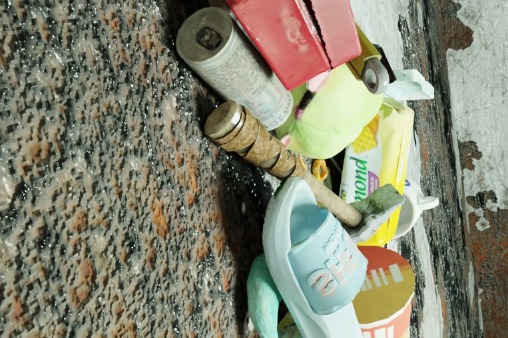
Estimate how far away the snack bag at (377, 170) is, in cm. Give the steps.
Edge pixels: (387, 98), (363, 245)
Real size ≈ 21.4 cm
Apparent size = sqrt((387 - 363)^2 + (245 - 98)^2) = 149 px
Focal length ≈ 610 px
Distance from the camera = focal length * real size / apparent size = 610 * 21.4 / 149 = 87.6 cm
